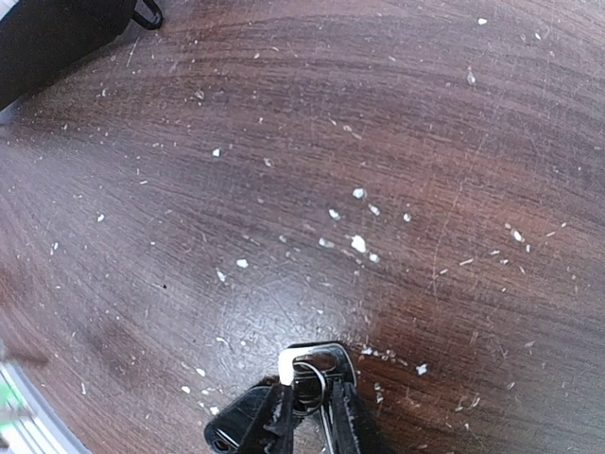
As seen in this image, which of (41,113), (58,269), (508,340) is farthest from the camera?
(41,113)

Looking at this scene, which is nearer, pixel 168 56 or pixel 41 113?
pixel 168 56

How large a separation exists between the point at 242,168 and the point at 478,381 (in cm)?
10.6

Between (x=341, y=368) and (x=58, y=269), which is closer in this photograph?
(x=341, y=368)

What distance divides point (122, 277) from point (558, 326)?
16.9 centimetres

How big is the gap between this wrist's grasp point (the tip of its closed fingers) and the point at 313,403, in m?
0.006

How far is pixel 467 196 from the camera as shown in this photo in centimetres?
8.7

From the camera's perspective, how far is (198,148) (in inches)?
4.59

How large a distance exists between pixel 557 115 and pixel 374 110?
63mm

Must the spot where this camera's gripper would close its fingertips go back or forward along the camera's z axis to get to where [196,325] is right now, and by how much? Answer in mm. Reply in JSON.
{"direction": "forward", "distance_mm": 21}

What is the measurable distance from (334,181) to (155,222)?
0.074 meters

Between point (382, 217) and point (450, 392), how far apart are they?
0.060 m

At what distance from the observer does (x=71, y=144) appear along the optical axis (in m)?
0.147

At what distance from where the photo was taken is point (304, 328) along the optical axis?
10.0cm

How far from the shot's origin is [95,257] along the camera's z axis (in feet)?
0.438

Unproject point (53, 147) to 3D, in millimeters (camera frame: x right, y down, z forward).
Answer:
(-159, -48, 154)

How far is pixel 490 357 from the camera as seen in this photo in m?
0.082

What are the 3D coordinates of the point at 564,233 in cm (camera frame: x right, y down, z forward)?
(7.9, 0.3, 7.7)

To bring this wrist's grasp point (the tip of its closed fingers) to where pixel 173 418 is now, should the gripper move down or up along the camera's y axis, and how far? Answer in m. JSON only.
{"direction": "down", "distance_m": 0.031}

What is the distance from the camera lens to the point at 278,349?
0.102 metres

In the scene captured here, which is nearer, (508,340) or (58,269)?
(508,340)

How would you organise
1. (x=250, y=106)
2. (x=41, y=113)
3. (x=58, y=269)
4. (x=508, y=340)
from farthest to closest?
(x=41, y=113)
(x=58, y=269)
(x=250, y=106)
(x=508, y=340)

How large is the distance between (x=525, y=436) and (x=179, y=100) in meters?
0.184

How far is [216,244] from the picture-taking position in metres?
0.112

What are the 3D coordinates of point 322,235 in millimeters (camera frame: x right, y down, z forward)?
(5, 3, 100)

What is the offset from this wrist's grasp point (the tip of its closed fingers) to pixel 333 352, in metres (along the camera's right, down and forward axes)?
(0.007, -0.014, 0.004)

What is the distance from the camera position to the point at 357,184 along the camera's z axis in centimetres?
9.8
